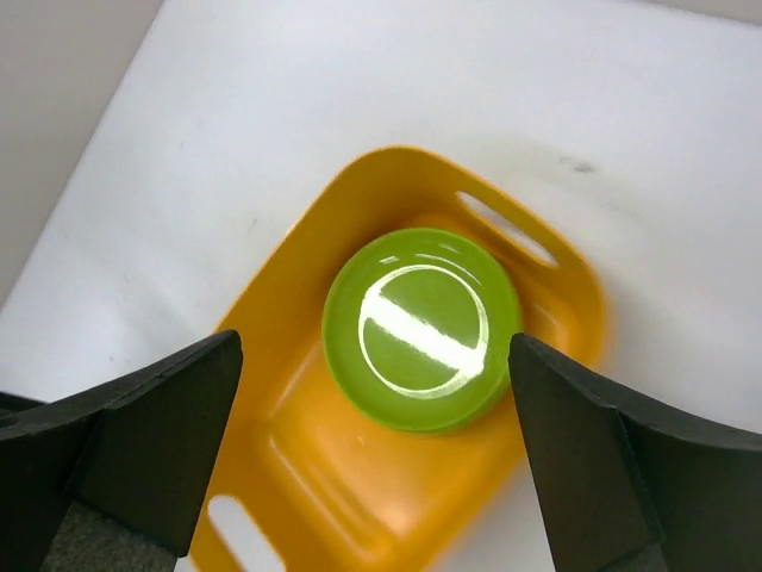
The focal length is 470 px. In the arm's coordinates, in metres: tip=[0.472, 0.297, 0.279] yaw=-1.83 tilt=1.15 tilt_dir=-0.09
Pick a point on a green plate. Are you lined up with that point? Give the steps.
Green plate: pixel (422, 316)
Where the gripper would land, going straight down: (488, 374)
Error right in the picture ≈ -0.047 m
Error up in the picture ≈ 0.044 m
Picture right, in the arm's axes = (cos(yaw), sin(yaw)) = (cos(-1.83), sin(-1.83)) = (-0.256, -0.967)
Picture up, in the arm's axes = (-sin(yaw), cos(yaw)) = (0.967, -0.256)
Move = error right × picture right + error up × picture up = -0.047 × (-0.256, -0.967) + 0.044 × (0.967, -0.256) = (0.055, 0.034) m
New position = tip + move = (0.472, 0.297) + (0.055, 0.034) = (0.527, 0.331) m
Distance to move = √(0.055² + 0.034²) = 0.065 m
Lined up (within 0.02 m)? 0.065 ≥ 0.02, so no
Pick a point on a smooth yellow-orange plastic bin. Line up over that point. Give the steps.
Smooth yellow-orange plastic bin: pixel (350, 493)
Where the gripper would land, going straight down: (488, 374)
Error right in the picture ≈ -0.132 m
Error up in the picture ≈ -0.095 m
Picture right, in the arm's axes = (cos(yaw), sin(yaw)) = (cos(-1.83), sin(-1.83)) = (-0.256, -0.967)
Picture up, in the arm's axes = (-sin(yaw), cos(yaw)) = (0.967, -0.256)
Move = error right × picture right + error up × picture up = -0.132 × (-0.256, -0.967) + (-0.095) × (0.967, -0.256) = (-0.058, 0.152) m
New position = tip + move = (0.472, 0.297) + (-0.058, 0.152) = (0.414, 0.449) m
Distance to move = √((-0.058)² + 0.152²) = 0.163 m
Lined up to begin with (within 0.02 m)? 0.163 ≥ 0.02, so no
